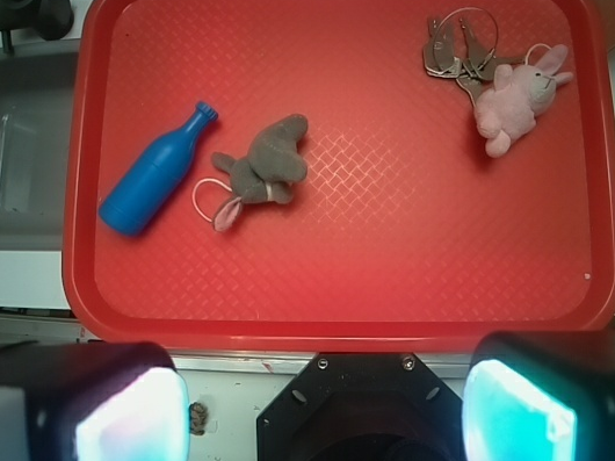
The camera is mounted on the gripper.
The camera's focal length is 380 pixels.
Give a pixel on the pink plush, and its distance along the optical axis in cm. Answer 'missing' if you can't see it.
(514, 99), 25.7 centimeters
Camera distance of the tray at (422, 247)? Answer 'missing' if you can't see it.
28.9 centimeters.
Point to the keys. Answer 'missing' if you can't see it.
(442, 56)
